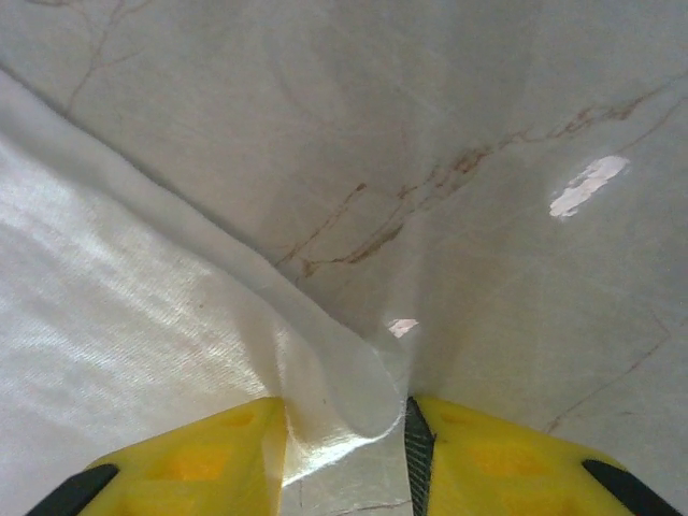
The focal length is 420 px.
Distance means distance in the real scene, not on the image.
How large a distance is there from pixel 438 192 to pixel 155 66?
0.048 metres

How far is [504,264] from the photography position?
7.1 centimetres

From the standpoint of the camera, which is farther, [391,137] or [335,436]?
[335,436]

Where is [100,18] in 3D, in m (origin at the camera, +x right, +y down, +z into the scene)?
(-0.036, -0.036, 0.063)

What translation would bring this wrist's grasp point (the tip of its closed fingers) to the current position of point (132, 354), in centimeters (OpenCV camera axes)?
(-4.8, -1.3, 0.3)

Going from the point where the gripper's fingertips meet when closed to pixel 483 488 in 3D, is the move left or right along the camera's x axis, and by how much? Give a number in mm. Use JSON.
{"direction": "right", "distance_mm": 18}

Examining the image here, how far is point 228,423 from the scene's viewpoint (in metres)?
0.078

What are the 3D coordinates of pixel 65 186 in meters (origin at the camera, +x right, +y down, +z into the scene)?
(-0.051, -0.014, 0.078)

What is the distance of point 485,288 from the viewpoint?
7.4cm

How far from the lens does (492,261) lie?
7.1 centimetres

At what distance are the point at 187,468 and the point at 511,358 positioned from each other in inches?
2.43

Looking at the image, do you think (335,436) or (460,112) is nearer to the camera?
(460,112)

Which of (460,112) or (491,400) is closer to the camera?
(460,112)

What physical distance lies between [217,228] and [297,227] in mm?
15

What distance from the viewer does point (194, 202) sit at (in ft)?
0.247

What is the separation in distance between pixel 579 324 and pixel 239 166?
65mm

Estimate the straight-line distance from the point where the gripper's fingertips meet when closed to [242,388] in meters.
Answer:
0.024

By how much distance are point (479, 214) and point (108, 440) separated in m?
0.111

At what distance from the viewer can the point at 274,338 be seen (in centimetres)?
8.7

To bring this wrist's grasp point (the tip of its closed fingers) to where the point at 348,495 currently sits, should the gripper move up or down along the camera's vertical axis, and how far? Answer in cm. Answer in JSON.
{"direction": "down", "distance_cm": 2.5}

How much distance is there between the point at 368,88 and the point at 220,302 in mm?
49

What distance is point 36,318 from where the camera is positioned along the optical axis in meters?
0.095

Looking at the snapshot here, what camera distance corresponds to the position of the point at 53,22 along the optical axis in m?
0.065

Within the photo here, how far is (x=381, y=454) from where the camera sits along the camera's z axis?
0.320ft

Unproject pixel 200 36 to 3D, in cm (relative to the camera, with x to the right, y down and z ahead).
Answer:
(-2.1, -3.3, 6.2)
